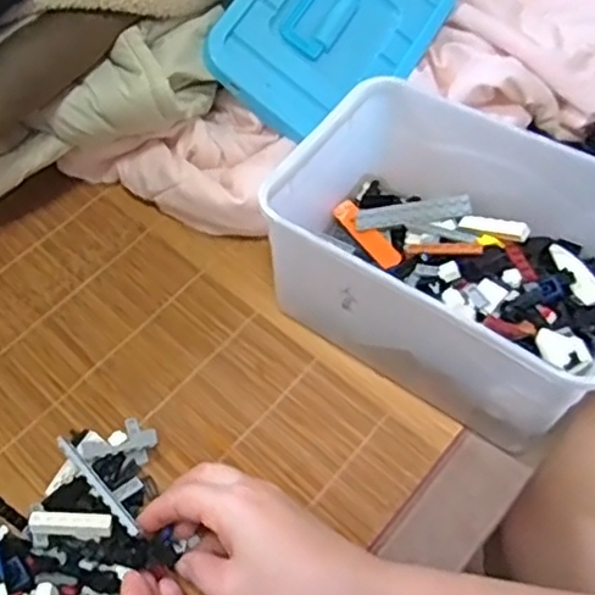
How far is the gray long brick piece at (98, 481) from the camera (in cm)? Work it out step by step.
Endpoints: (57, 438), (139, 535)
Real size ≈ 7.7 cm
Size in the image = √((139 − 57)² + (535 − 438)²) = 127 px
Focal length ≈ 700 px
Distance = focal length × real size / size in the image = 700 × 7.7 / 127 = 42.4 cm
